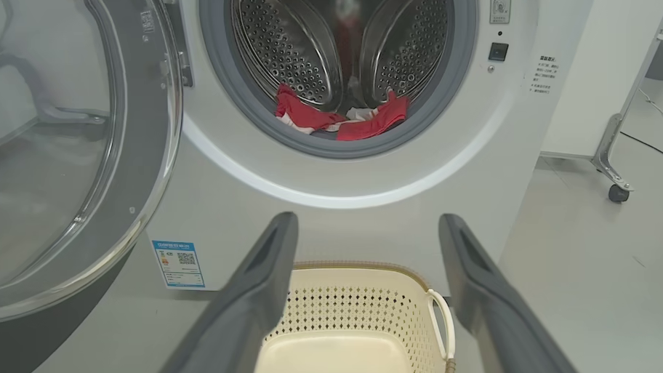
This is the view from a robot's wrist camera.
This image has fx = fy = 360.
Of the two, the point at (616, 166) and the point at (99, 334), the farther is the point at (616, 166).
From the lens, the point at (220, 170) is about 486 millimeters away.
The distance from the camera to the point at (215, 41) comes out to 422 millimeters.
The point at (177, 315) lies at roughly 609 millimeters from the camera.
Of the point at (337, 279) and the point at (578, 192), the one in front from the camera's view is the point at (337, 279).
